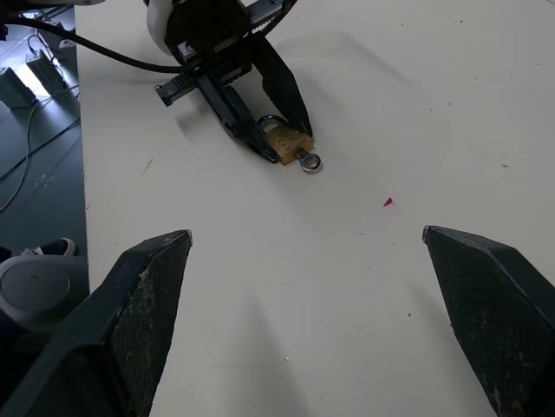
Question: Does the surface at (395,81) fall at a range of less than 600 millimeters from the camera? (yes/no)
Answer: yes

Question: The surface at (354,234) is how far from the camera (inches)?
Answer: 7.1 inches.

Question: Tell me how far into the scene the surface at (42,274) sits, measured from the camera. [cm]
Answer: Its depth is about 32.6 centimeters.

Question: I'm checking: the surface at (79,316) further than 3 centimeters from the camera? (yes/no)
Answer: yes

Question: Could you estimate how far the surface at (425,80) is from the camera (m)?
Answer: Approximately 0.241 meters.

